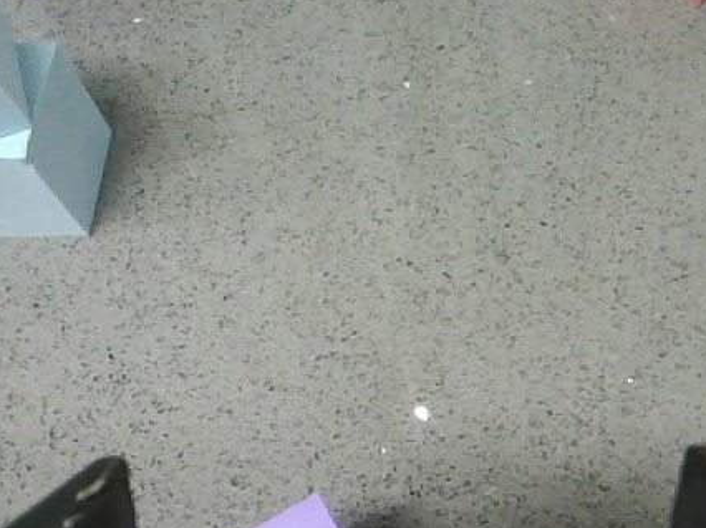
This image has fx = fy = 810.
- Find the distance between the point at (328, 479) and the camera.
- 31.2 cm.
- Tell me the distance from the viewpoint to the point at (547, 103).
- 38.7 cm.
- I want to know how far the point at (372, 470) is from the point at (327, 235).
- 10.8 cm.
